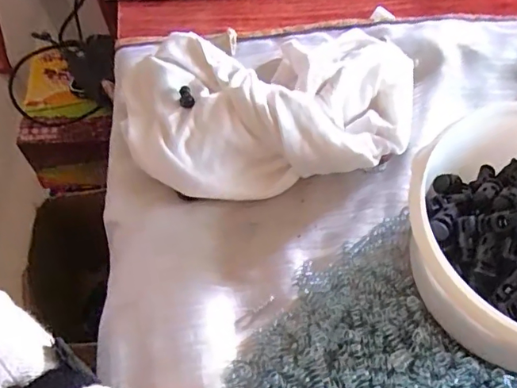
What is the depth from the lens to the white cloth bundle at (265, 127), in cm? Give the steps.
Edges: (119, 116), (413, 113)
Physical span across the view ≈ 22.4 cm
Span in the image = √((413 - 119)² + (116 - 113)²) = 294 px
Focal length ≈ 490 px
Depth = focal length × physical span / span in the image = 490 × 22.4 / 294 = 37.3 cm
